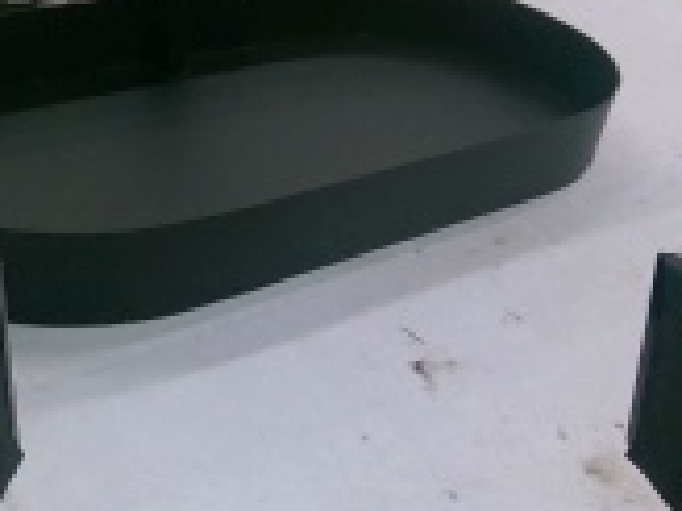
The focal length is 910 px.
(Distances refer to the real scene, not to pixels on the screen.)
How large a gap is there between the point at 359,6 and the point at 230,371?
0.812 feet

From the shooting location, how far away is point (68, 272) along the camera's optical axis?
229 mm

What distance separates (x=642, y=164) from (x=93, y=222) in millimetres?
217

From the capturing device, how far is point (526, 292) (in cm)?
28.3

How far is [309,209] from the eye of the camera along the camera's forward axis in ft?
0.855

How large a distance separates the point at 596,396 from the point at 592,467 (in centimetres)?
2.7

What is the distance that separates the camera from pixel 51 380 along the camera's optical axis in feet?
0.722

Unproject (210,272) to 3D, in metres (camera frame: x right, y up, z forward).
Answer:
(-0.037, -0.005, 0.248)

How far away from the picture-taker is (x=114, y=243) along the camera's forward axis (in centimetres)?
22.7

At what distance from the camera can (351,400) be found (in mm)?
231

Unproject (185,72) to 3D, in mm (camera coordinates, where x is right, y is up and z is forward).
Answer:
(-67, 77, 383)

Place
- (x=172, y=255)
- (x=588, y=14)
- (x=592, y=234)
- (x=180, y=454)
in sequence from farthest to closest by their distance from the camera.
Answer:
(x=588, y=14)
(x=592, y=234)
(x=172, y=255)
(x=180, y=454)

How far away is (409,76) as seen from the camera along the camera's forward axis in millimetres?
413

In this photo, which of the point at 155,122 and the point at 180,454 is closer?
the point at 180,454

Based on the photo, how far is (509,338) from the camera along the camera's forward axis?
0.262 meters

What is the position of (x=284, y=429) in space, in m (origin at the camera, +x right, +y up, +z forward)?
(-0.014, -0.043, 0.219)

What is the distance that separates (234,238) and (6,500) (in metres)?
0.093

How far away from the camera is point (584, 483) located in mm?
219

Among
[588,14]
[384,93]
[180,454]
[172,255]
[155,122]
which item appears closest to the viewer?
[180,454]

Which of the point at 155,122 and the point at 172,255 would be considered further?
the point at 155,122

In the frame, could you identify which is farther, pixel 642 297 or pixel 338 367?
pixel 642 297

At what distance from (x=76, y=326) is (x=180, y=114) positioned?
13.6 centimetres
